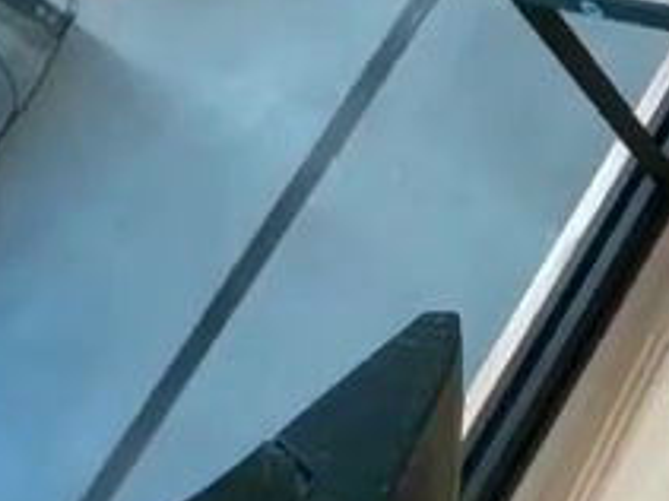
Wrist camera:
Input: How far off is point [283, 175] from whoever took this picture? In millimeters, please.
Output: About 2054 mm.
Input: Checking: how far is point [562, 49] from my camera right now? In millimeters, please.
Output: About 337 mm.
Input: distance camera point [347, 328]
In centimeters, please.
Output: 174.6 cm.
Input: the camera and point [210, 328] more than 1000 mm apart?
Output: Yes.
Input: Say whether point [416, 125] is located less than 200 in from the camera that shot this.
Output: Yes.
